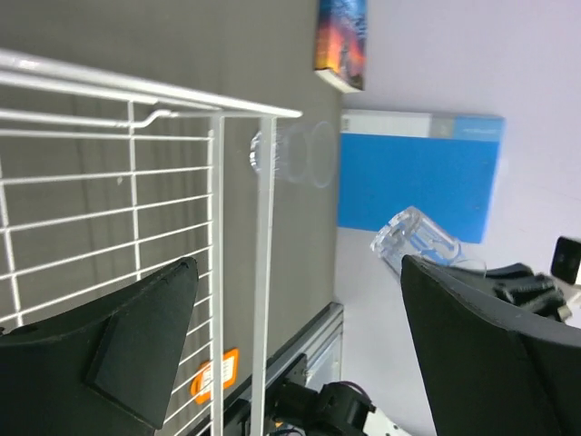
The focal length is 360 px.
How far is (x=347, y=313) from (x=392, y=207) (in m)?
0.294

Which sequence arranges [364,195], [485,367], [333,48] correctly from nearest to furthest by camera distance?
[485,367] → [333,48] → [364,195]

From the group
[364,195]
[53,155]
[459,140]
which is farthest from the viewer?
[364,195]

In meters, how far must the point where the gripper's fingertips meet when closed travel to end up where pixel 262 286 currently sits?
0.193

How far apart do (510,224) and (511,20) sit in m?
0.364

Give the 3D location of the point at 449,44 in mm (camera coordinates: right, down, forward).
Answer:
(291, -329, 662)

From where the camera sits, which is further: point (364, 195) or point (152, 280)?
point (364, 195)

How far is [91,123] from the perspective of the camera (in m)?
0.265

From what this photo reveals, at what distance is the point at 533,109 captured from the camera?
620 mm

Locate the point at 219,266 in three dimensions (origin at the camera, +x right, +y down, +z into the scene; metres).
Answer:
(-0.077, 0.049, 0.360)

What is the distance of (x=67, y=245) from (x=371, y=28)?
694 mm

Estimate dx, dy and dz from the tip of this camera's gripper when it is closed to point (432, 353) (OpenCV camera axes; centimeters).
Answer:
(4.3, 2.4, -3.8)

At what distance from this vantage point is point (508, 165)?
2.140 ft

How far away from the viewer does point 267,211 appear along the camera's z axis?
12.53 inches

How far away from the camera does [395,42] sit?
70.4 centimetres

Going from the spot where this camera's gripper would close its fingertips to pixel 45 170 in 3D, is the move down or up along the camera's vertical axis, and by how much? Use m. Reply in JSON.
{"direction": "up", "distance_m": 0.053}

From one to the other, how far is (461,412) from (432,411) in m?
0.024

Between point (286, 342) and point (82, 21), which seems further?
point (286, 342)

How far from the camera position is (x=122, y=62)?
0.287 metres

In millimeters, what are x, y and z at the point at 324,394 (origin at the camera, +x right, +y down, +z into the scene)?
(45, 269, 539)

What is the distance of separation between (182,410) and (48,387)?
390mm

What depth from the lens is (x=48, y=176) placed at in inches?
9.76

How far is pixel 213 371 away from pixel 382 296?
511 millimetres

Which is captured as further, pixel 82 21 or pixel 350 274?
pixel 350 274

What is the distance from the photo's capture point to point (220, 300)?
0.370m

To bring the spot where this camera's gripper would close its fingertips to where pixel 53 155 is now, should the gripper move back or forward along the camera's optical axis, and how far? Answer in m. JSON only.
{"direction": "forward", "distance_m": 0.100}

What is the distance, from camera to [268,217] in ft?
1.048
